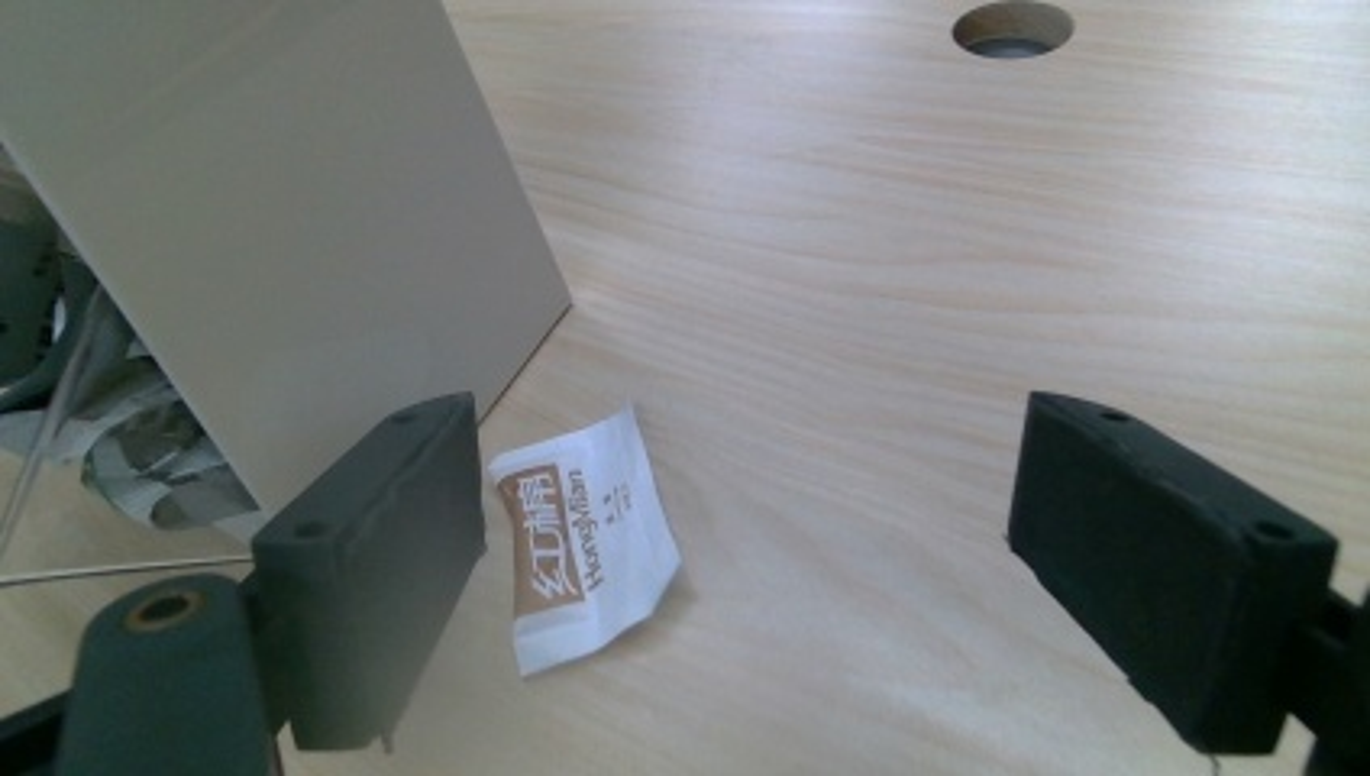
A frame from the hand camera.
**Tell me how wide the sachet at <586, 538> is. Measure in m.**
0.045 m

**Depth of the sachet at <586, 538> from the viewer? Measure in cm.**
19.9 cm

